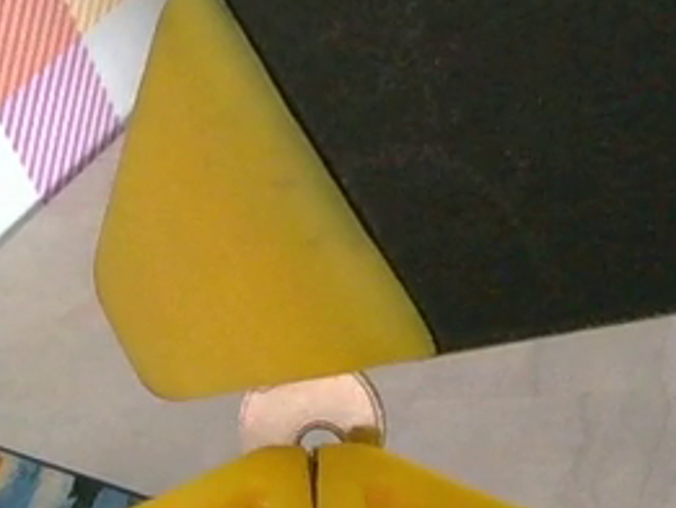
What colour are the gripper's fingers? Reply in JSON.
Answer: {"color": "yellow"}
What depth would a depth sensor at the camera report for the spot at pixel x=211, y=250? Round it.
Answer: Approx. 8 centimeters
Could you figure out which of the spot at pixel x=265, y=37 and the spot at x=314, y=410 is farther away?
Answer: The spot at x=314, y=410
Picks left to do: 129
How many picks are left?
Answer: There are 129 picks left to do.
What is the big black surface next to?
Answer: It is next to the angular yellow piece.
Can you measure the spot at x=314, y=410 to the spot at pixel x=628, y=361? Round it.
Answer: Approx. 44 centimeters
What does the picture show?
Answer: A close view of a gripper with a round coppery piece at its tips, beside a yellow angular piece and a large black surface, with patterned items at the left edges.
